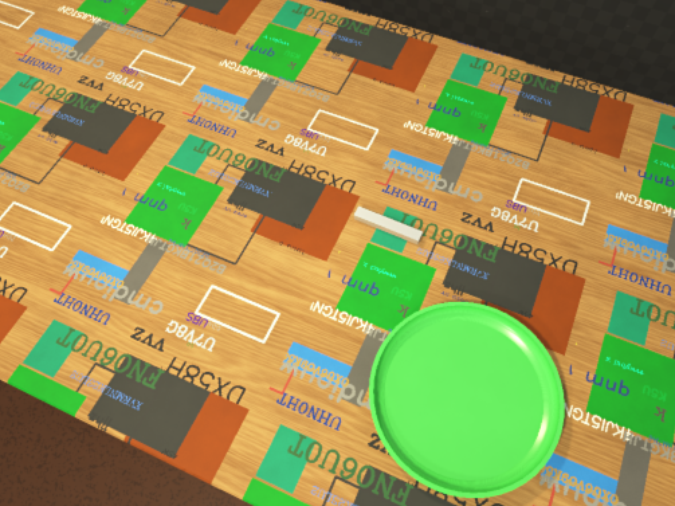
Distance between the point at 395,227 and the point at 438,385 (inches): 6.2 inches
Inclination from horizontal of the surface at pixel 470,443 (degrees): 0°
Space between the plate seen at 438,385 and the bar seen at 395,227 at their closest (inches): 2.8 inches
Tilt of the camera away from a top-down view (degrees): 27°
